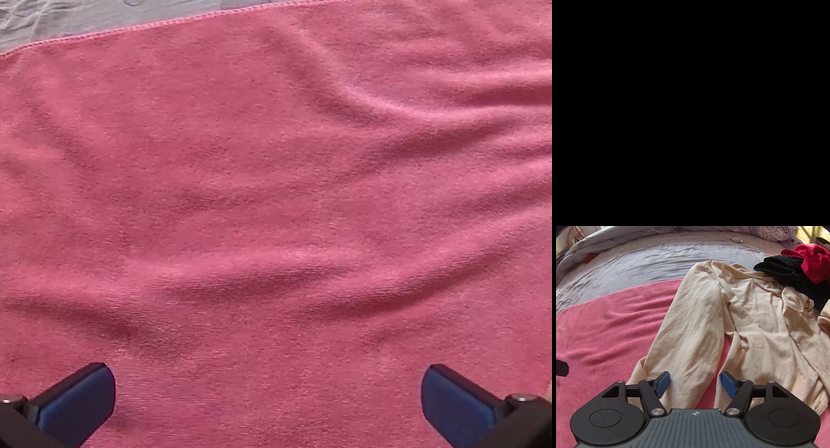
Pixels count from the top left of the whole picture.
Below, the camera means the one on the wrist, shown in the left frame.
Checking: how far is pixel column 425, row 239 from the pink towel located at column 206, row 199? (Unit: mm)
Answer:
about 117 mm
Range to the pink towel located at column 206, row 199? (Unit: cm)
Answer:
about 25 cm
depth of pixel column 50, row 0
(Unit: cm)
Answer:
about 31 cm
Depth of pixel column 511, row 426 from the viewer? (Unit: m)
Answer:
about 0.08 m
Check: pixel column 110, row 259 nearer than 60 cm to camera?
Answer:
yes
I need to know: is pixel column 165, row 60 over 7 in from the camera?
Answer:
yes
